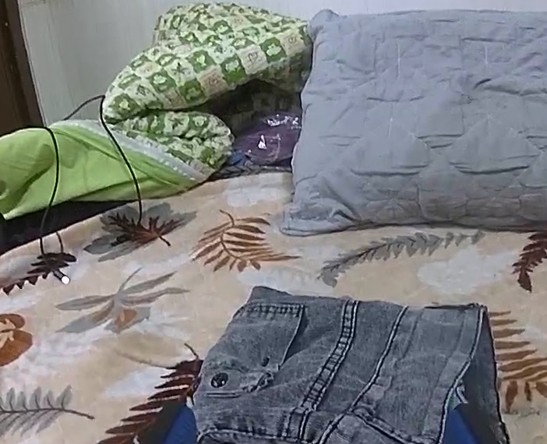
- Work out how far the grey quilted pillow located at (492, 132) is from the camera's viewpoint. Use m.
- 0.562 m
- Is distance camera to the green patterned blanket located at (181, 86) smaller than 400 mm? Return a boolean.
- false
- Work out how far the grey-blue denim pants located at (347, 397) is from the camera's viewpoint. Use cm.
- 32.1 cm
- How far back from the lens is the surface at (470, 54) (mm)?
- 637 mm
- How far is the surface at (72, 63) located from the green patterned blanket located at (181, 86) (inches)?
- 27.2 in
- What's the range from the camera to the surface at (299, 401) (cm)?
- 30.8 cm
